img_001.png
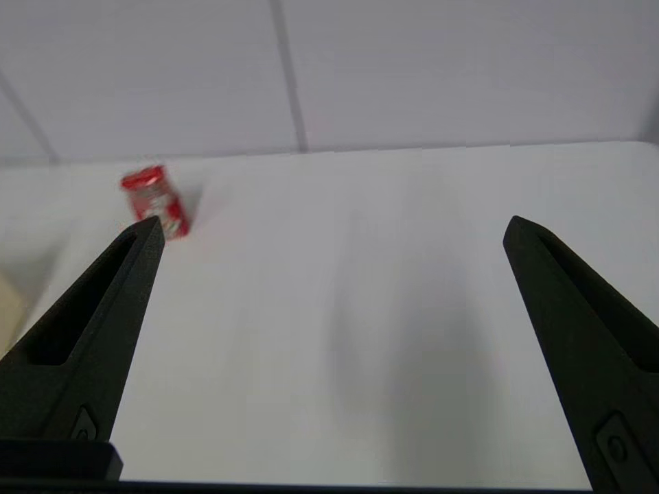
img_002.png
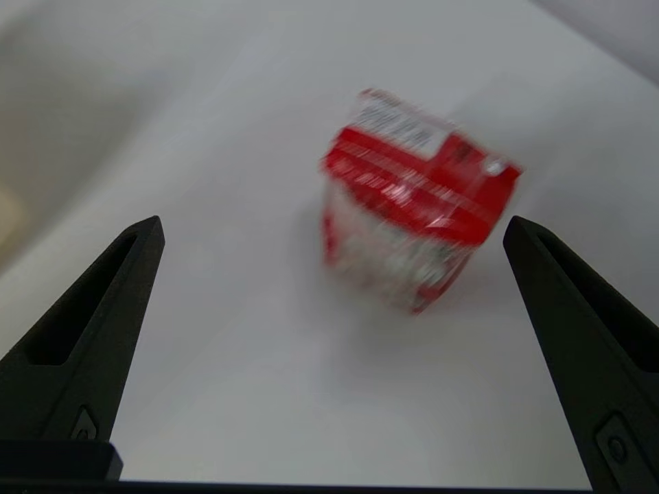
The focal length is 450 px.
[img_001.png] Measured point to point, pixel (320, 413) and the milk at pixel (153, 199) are 291 millimetres apart.
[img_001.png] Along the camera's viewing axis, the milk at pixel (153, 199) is 476 millimetres out.
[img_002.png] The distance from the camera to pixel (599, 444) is 93 millimetres.
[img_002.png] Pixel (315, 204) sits 309 millimetres from the camera.
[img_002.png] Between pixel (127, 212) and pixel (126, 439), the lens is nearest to pixel (126, 439).
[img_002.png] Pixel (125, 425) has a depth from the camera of 235 millimetres.
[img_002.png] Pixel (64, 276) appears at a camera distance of 248 millimetres.
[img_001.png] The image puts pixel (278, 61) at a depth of 534 millimetres.
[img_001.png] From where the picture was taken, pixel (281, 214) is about 561 millimetres away.
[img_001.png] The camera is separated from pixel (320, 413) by 370 millimetres.
